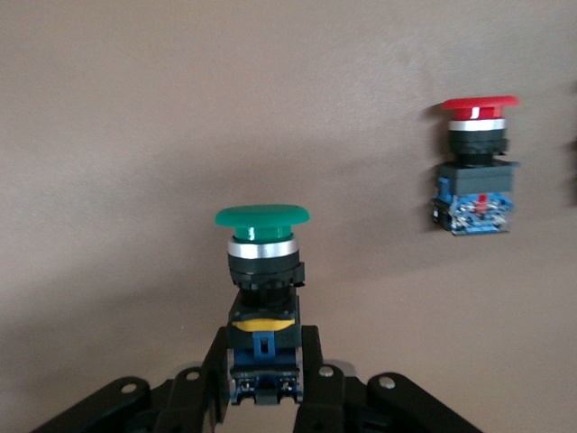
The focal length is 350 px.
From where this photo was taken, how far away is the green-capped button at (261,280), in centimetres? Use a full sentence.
The green-capped button at (261,280) sits 13.1 centimetres from the camera.
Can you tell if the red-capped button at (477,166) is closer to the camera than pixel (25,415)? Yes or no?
Yes.
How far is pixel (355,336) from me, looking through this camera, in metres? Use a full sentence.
Seen from the camera, pixel (355,336) lies at a depth of 0.255 metres.
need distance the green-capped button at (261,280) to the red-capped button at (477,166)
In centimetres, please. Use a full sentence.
The vector from the green-capped button at (261,280) to the red-capped button at (477,166) has a length of 14.6 centimetres.
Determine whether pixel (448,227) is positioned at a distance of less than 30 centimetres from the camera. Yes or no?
Yes.
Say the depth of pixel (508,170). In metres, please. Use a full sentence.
From the viewpoint of this photo, pixel (508,170) is 0.196 metres away.
